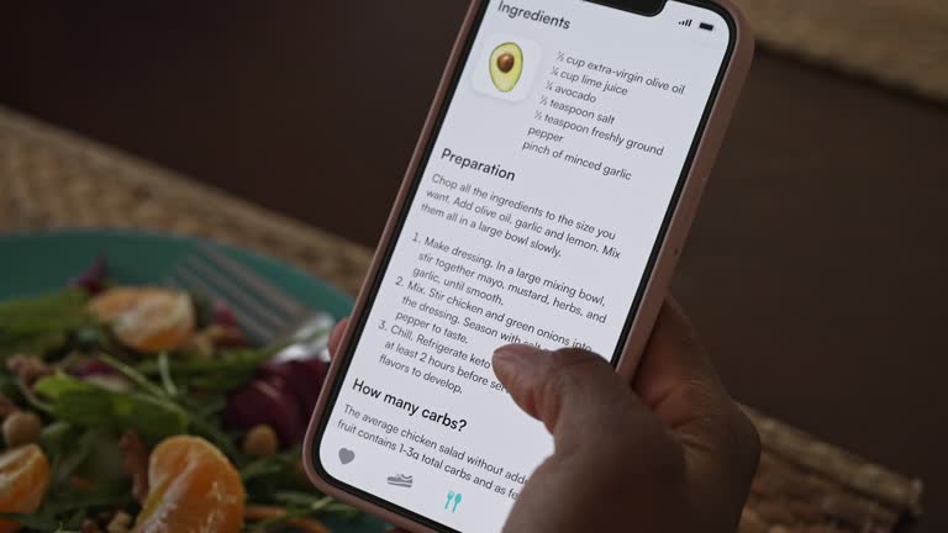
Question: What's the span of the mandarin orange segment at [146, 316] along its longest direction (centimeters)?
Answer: Probably 4.1 cm.

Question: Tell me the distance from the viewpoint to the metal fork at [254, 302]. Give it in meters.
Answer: Roughly 0.697 m from the viewpoint.

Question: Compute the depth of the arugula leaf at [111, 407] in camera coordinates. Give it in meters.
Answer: Roughly 0.613 m from the viewpoint.

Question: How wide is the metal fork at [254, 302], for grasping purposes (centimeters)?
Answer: Somewhere near 2.1 cm.

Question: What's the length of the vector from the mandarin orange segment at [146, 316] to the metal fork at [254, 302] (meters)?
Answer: It comes to 0.047 m.

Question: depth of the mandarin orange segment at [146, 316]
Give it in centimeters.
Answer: Looks like 67.1 cm.

